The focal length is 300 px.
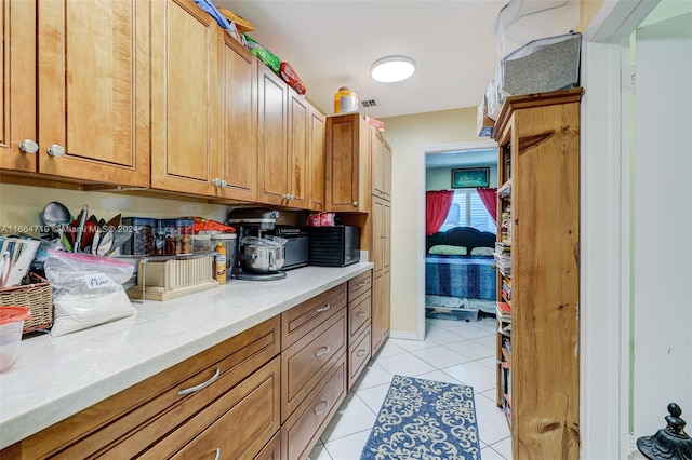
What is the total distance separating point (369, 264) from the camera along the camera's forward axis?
2.58 m

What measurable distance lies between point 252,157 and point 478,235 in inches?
163

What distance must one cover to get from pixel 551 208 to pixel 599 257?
10.7 inches

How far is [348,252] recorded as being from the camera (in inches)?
96.0

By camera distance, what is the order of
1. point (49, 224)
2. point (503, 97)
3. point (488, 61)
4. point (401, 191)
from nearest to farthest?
point (49, 224) → point (503, 97) → point (488, 61) → point (401, 191)

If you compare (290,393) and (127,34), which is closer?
(127,34)

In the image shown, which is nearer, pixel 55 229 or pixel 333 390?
pixel 55 229

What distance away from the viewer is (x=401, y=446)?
167 cm

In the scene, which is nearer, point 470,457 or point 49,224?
point 49,224

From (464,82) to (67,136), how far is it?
2.62 m

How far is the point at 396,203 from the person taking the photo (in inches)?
132

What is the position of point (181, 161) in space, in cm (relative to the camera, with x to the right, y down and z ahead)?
(-66, -27, 120)

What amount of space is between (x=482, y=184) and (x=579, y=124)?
4.31 metres

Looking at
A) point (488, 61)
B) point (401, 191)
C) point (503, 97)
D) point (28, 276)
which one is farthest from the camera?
point (401, 191)

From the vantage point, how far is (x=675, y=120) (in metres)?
1.16

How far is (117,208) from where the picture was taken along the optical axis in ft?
4.12

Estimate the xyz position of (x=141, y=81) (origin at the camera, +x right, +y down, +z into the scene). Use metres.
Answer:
(-0.71, -0.51, 1.04)

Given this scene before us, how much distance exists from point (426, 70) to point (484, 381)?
2.50 m

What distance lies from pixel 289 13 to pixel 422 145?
1.91 metres

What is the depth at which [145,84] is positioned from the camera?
1.06 metres

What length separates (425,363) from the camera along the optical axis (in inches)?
108

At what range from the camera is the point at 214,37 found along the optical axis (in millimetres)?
1344

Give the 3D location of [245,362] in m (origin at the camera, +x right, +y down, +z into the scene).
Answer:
(-0.34, 0.45, 1.03)
